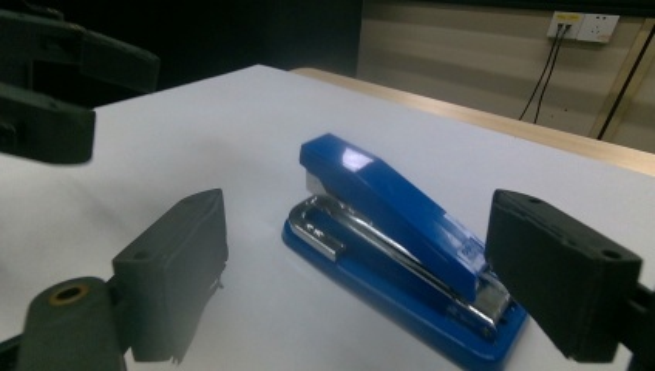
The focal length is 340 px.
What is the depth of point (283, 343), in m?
0.151
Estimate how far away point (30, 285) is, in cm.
18.1
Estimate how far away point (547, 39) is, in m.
1.141
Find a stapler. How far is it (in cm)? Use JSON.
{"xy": [369, 229], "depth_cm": 17.6}
